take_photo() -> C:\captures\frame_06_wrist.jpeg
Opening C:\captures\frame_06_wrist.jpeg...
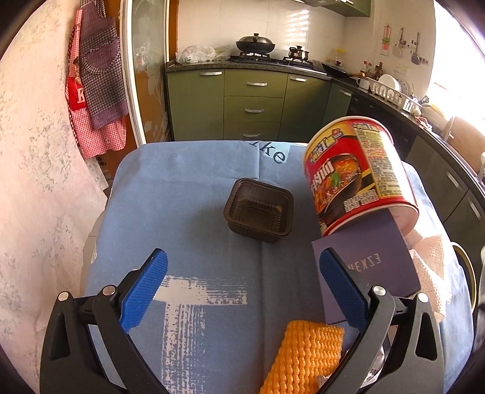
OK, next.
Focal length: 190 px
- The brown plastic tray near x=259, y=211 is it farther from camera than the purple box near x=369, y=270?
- yes
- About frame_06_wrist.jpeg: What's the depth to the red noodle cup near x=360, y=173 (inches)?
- 5.3 in
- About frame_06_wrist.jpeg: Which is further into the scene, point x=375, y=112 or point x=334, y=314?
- point x=375, y=112
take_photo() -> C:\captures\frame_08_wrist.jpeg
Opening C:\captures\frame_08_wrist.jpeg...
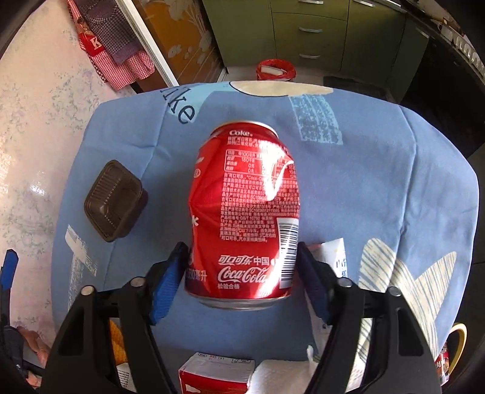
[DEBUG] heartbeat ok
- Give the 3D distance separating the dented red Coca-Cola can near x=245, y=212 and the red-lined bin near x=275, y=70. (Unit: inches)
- 47.2 in
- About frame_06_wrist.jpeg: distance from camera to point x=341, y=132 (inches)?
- 6.4 in
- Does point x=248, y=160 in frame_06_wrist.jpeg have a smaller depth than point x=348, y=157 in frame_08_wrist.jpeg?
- no
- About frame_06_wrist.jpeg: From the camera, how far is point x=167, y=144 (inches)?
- 11.4 in
